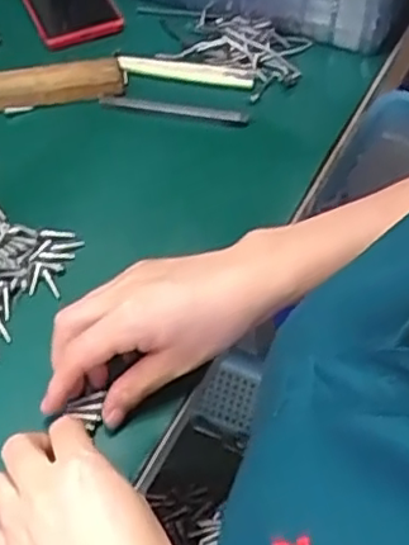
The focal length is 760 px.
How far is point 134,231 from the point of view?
54.5 centimetres

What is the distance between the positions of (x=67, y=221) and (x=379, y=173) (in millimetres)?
524

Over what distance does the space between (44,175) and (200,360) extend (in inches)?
9.04

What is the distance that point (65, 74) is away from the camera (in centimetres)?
63.1

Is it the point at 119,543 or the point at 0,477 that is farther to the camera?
the point at 0,477

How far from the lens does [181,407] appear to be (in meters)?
0.455

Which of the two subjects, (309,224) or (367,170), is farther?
(367,170)

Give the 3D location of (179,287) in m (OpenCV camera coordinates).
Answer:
(-0.014, 0.008, 0.422)

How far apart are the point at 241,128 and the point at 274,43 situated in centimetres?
11.1

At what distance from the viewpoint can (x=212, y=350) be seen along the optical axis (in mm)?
431

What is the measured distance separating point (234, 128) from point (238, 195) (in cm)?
6.2

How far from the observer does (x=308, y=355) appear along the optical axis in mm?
318

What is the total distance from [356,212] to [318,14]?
25.6 centimetres

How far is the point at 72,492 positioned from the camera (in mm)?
355

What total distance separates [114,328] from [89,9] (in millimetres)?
604

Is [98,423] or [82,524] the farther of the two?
[98,423]

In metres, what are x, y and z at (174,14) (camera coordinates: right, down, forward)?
(-0.028, -0.238, 0.692)

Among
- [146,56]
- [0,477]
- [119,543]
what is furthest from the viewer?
[146,56]

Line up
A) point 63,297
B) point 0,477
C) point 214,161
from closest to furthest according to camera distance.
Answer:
point 0,477 < point 63,297 < point 214,161

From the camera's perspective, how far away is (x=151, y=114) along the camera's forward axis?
2.015 ft

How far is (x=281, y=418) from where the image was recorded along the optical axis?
31.5 cm

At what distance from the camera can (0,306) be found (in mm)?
499

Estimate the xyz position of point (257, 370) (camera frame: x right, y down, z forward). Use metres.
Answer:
(0.039, 0.073, 0.570)
